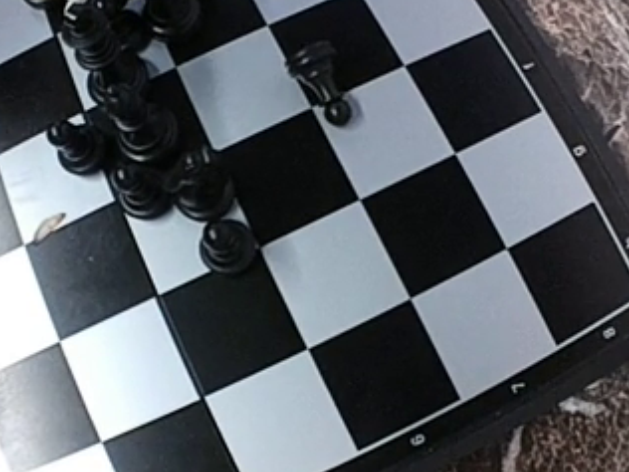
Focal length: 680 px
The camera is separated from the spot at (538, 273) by 18.8cm.
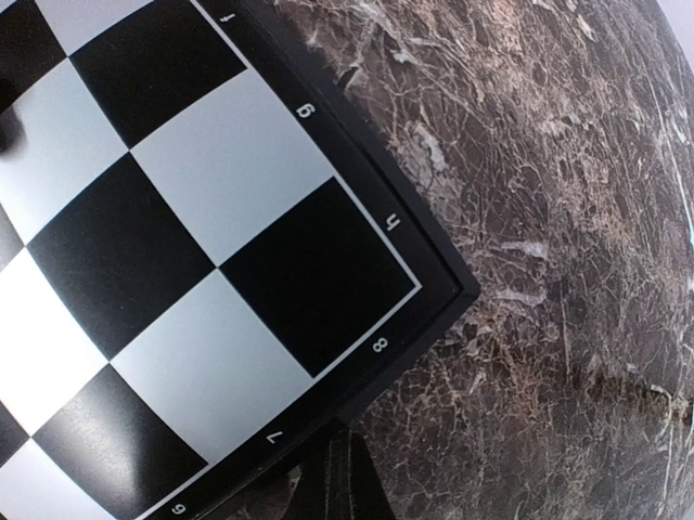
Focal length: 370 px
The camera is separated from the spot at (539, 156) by 11.8cm.
